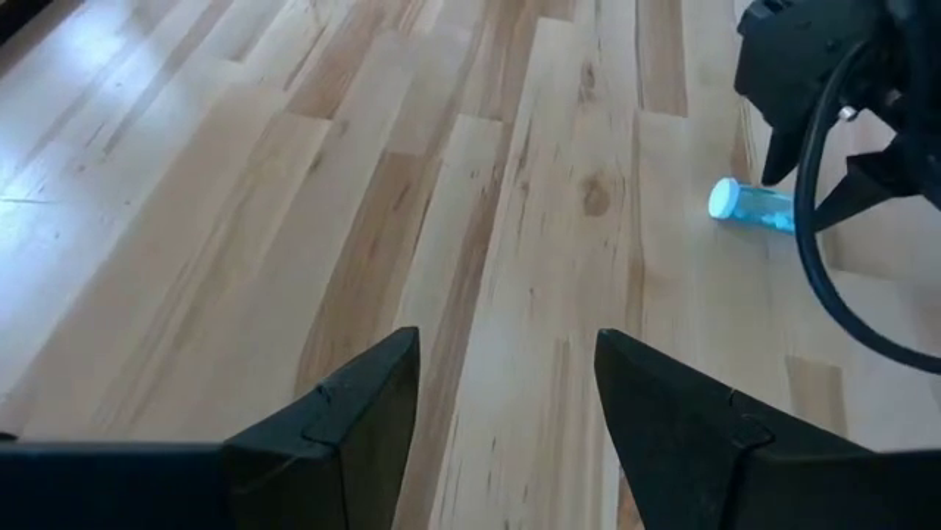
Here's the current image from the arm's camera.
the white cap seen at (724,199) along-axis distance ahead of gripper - 21.0 cm
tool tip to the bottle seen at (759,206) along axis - 20.7 cm
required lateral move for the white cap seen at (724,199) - right
